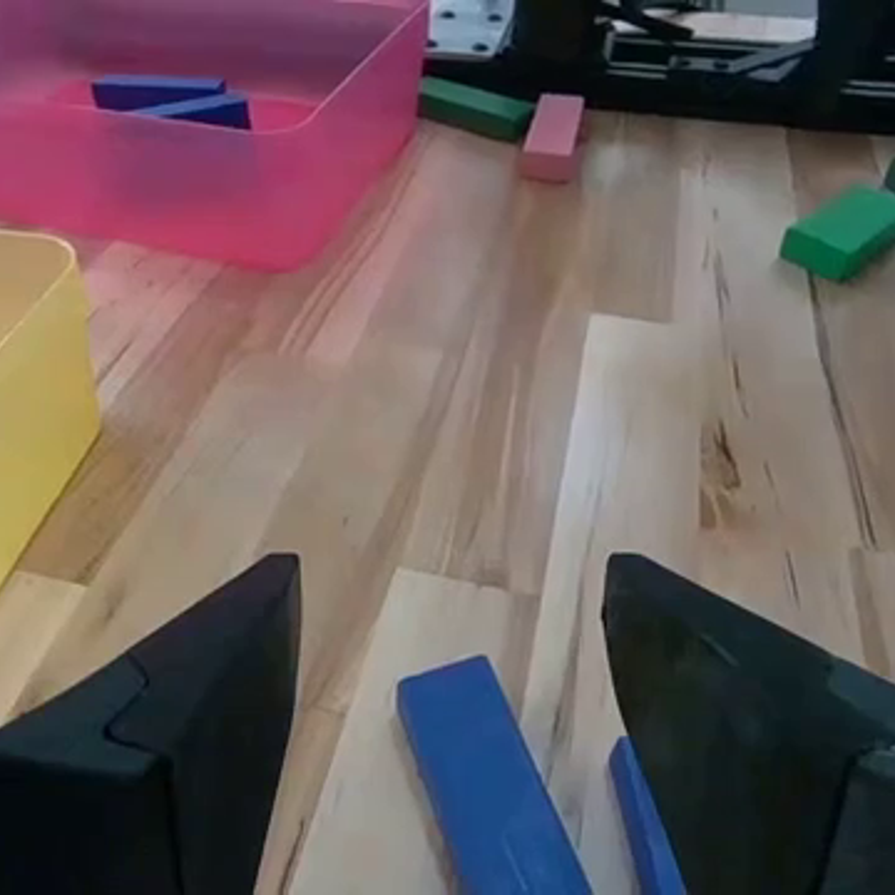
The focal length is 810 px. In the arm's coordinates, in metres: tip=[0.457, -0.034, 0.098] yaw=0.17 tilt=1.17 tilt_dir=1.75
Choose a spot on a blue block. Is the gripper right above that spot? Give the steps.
Blue block: at (513, 853)
Where the gripper would land: (448, 856)
Gap right in the picture ≈ 0.014 m
Gap up in the picture ≈ 0.001 m
Picture right, in the arm's axes = (cos(yaw), sin(yaw)) = (cos(0.17), sin(0.17)) = (0.986, 0.169)
Picture up, in the arm's axes = (-sin(yaw), cos(yaw)) = (-0.169, 0.986)
Move = gap right * picture right + gap up * picture up = 0.014 * (0.986, 0.169) + 0.001 * (-0.169, 0.986) = (0.014, 0.003) m
Target = tip + move = (0.457, -0.034) + (0.014, 0.003) = (0.471, -0.031) m
Length of the move = sqrt(0.014^2 + 0.003^2) = 0.014 m
Lined up (within 0.02 m)? 0.014 < 0.02, so yes
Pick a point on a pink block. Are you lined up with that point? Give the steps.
Pink block: at (550, 157)
Where the gripper would land: (448, 856)
Gap right in the picture ≈ 0.068 m
Gap up in the picture ≈ 0.329 m
Picture right, in the arm's axes = (cos(yaw), sin(yaw)) = (cos(0.17), sin(0.17)) = (0.986, 0.169)
Picture up, in the arm's axes = (-sin(yaw), cos(yaw)) = (-0.169, 0.986)
Move = gap right * picture right + gap up * picture up = 0.068 * (0.986, 0.169) + 0.329 * (-0.169, 0.986) = (0.011, 0.336) m
Target = tip + move = (0.457, -0.034) + (0.011, 0.336) = (0.468, 0.302) m
Length of the move = sqrt(0.011^2 + 0.336^2) = 0.336 m
Lined up (within 0.02 m)? 0.336 >= 0.02, so no
